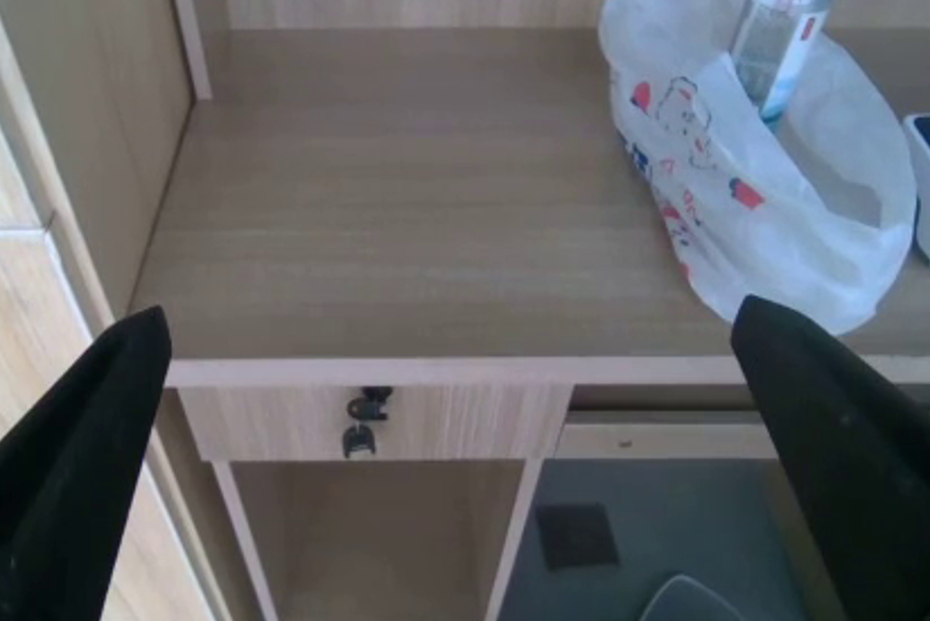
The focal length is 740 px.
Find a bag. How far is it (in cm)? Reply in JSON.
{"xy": [766, 156], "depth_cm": 44.9}
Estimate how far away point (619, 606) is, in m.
1.051
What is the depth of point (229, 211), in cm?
58.3
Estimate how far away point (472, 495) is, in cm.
96.8
